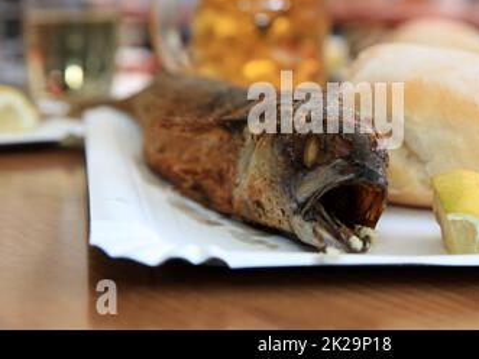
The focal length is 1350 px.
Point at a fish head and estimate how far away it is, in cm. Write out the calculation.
Location: (317, 186)
Edge pixels: (240, 171), (385, 197)
Span in the image = √((385 − 240)² + (197 − 171)²) = 147 px
Real span ≈ 5.9 cm
Distance from the camera = focal length × real span ÷ span in the image = 1350 × 5.9 ÷ 147 = 54.2 cm
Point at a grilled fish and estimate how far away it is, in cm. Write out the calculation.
Location: (261, 165)
Edge pixels: (119, 104), (379, 214)
Span in the image = √((379 − 119)² + (214 − 104)²) = 282 px
Real span ≈ 11.9 cm
Distance from the camera = focal length × real span ÷ span in the image = 1350 × 11.9 ÷ 282 = 57.0 cm
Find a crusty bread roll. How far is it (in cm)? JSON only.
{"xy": [463, 119], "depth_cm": 63.8}
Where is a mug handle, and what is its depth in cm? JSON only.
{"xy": [170, 3], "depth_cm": 94.9}
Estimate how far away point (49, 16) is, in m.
1.028
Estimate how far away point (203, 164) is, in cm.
62.1
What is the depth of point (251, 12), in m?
0.929
